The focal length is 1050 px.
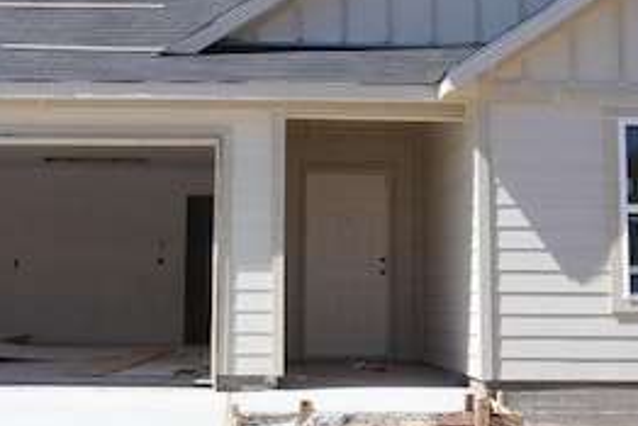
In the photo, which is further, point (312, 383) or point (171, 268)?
point (171, 268)

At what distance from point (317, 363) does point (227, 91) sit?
145 inches

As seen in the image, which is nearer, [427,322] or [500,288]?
[500,288]

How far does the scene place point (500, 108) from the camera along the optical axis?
884 centimetres

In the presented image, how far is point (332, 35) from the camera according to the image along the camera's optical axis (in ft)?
32.9

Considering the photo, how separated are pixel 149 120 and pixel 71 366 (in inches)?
132

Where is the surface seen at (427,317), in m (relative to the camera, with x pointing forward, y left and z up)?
(11.48, -1.17, -1.13)

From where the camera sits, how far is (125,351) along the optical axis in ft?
43.6

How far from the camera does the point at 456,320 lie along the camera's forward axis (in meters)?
9.86

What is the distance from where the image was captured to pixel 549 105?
348 inches

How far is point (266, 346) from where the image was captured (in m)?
9.15

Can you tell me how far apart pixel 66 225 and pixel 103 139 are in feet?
19.9

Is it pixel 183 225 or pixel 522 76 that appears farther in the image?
pixel 183 225

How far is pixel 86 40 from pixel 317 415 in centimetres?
444

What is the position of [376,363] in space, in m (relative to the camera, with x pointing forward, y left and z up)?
(11.33, -0.61, -1.62)

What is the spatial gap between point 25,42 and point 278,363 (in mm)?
3896

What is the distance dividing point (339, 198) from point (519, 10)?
9.83ft

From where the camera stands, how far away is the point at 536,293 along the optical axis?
8.75m

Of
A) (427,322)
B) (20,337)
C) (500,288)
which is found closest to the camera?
(500,288)

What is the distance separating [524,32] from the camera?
8.66 meters

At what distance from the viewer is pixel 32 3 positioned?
10878mm

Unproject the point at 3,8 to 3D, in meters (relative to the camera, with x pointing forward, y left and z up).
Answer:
(10.72, 3.26, 2.11)

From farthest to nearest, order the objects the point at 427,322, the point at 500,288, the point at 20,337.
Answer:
the point at 20,337 → the point at 427,322 → the point at 500,288
